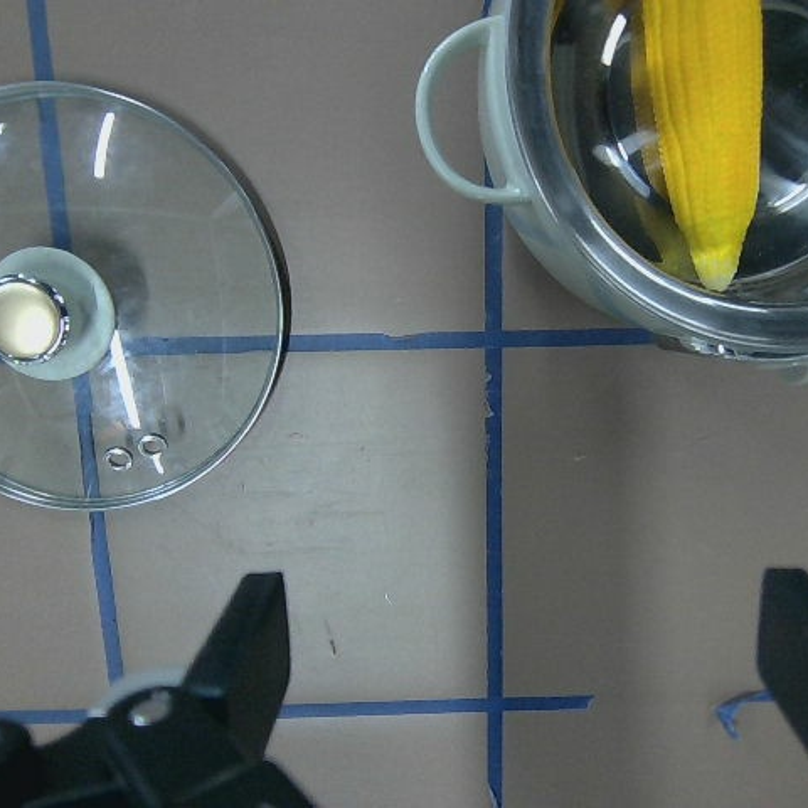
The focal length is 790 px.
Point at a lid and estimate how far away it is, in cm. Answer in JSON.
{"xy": [90, 322], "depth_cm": 40.7}
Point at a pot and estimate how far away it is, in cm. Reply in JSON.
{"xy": [504, 197], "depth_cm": 32.1}
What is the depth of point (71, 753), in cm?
9.9
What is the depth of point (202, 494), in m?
0.475
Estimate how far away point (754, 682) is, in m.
0.510
